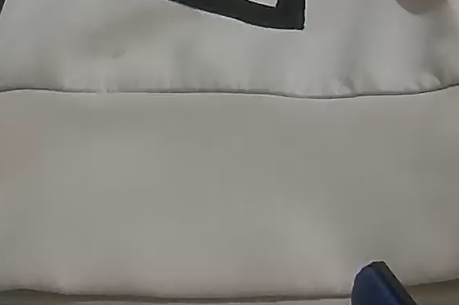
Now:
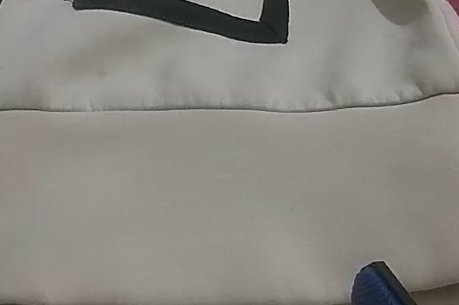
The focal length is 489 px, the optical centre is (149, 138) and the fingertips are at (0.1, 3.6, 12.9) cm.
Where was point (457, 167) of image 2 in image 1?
out of view
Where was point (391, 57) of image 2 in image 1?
[409, 46]
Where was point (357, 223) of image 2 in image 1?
[377, 212]
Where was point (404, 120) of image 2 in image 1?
[423, 109]
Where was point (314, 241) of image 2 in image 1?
[333, 229]
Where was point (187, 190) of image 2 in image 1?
[204, 174]
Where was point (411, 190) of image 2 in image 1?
[430, 179]
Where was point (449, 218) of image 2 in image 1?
out of view
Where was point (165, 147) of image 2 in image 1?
[181, 130]
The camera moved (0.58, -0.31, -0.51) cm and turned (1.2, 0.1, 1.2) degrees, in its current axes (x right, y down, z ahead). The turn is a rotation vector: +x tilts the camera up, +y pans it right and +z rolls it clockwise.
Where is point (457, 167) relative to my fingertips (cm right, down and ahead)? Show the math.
Match in image 1: out of view, so can't triangulate
Depth ≈ 17.1 cm
Right of the camera ≈ 12.6 cm
Down from the camera ≈ 1.2 cm
From the fingertips = (right, down, depth) − fingertips = (12.6, 1.2, 17.1) − (0.1, 3.6, 12.9) = (12.5, -2.4, 4.2) cm
Between the fingers? no
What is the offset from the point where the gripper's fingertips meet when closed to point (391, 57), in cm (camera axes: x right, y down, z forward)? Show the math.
Match in image 1: (409, 46)
Lens distortion: too large to triangulate
Depth ≈ 21.8 cm
Right of the camera ≈ 12.0 cm
Down from the camera ≈ -4.0 cm
From the fingertips = (right, down, depth) − fingertips = (12.0, -4.0, 21.8) − (0.1, 3.6, 12.9) = (11.9, -7.6, 8.9) cm
Between the fingers? no
